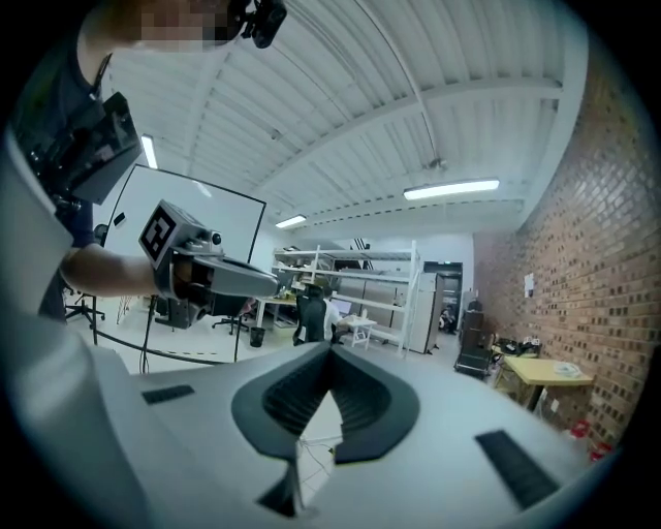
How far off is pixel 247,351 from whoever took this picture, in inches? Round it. The depth is 75 in.
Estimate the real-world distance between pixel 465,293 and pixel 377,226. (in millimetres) My estimate is 5229 mm.
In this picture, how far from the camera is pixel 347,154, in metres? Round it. 1.87 m or so.
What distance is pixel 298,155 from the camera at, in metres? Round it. 1.93 m.
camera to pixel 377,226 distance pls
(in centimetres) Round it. Maybe 323 cm.
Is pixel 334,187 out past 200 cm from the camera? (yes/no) yes
